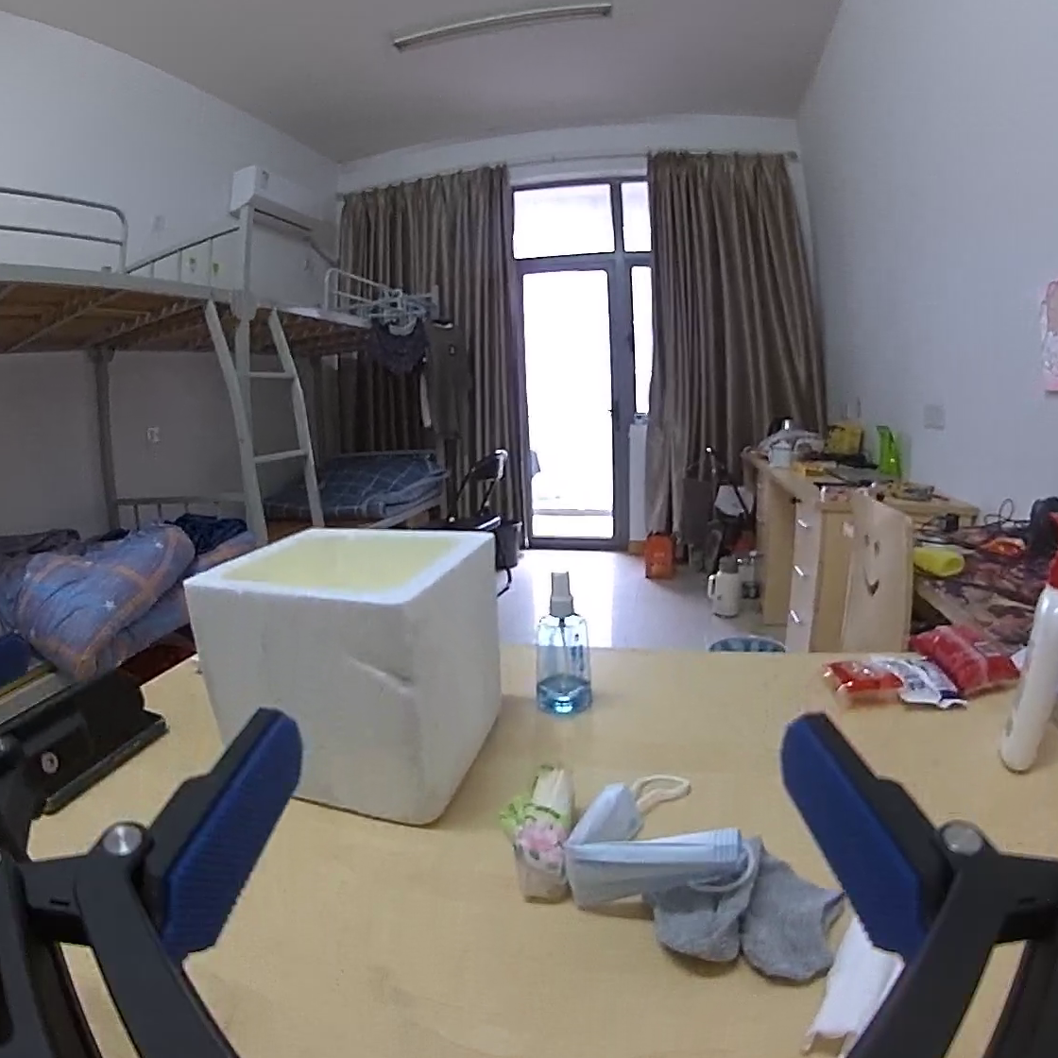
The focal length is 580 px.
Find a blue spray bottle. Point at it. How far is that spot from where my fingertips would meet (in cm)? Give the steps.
Where the fingertips would meet: pixel (545, 709), depth ~ 12.9 cm
Blue spray bottle: pixel (564, 652), depth ~ 48.3 cm
Forward = object depth - fingertip depth = 48.3 - 12.9 = 35.4 cm
Right of the fingertips ~ 1.9 cm
Down from the fingertips ~ 4.9 cm
Distance = sqrt(forward**2 + right**2 + down**2) = sqrt(35.4**2 + 1.9**2 + 4.9**2) = 35.8 cm
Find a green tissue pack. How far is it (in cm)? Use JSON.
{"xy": [542, 836], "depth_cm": 29.4}
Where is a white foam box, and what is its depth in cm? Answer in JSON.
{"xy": [351, 661], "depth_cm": 31.9}
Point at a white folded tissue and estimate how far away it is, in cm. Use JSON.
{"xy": [857, 983], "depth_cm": 17.3}
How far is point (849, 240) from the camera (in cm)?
242.0
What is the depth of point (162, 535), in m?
1.513
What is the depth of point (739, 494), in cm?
296.8
